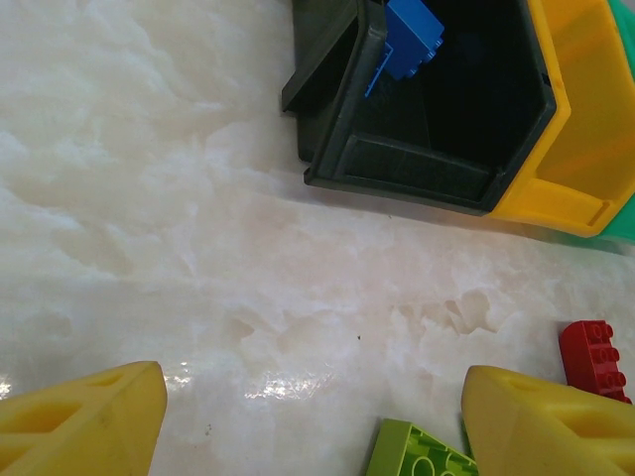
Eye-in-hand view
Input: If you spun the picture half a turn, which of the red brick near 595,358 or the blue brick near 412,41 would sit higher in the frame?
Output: The red brick.
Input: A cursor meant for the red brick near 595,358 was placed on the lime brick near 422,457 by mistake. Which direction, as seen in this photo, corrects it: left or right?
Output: Right.
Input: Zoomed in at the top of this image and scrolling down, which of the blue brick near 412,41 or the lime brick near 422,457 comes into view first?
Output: The blue brick.
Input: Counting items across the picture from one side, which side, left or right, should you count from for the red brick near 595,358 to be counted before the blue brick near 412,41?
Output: Right.
